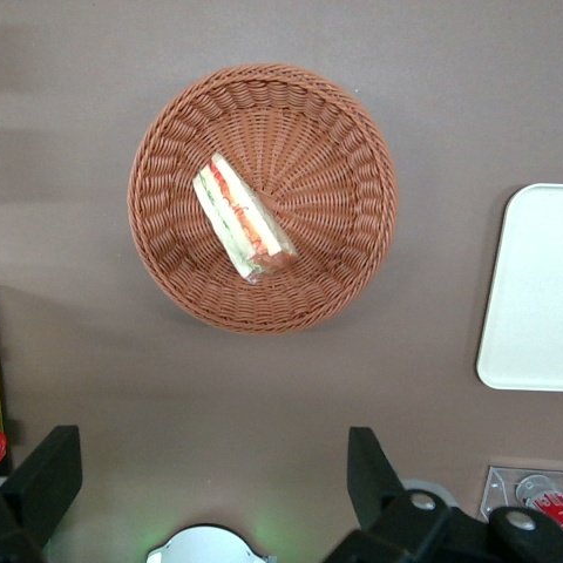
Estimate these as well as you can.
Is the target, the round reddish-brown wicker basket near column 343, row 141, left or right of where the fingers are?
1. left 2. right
2.
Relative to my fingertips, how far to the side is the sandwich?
Right: 0.5cm
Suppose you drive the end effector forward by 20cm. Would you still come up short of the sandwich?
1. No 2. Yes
2.
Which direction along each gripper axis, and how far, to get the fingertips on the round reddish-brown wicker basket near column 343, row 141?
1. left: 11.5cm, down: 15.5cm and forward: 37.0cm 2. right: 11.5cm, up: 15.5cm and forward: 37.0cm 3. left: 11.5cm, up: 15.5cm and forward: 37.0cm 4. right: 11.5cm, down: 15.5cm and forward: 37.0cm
2.
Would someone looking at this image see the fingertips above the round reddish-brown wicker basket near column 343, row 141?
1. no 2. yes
1.
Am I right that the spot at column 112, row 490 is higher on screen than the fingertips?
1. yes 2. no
2.
